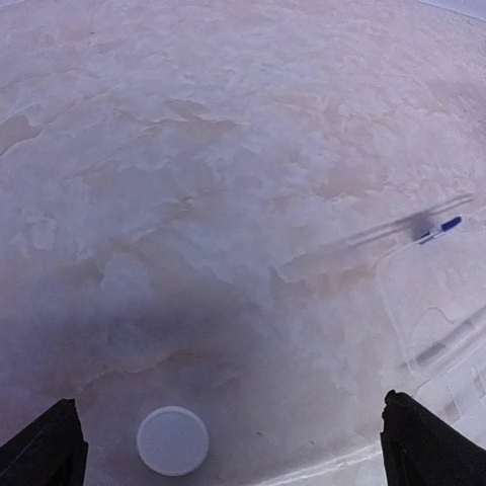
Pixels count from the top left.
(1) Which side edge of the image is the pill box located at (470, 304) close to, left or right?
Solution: right
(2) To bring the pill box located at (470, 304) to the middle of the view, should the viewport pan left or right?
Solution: right
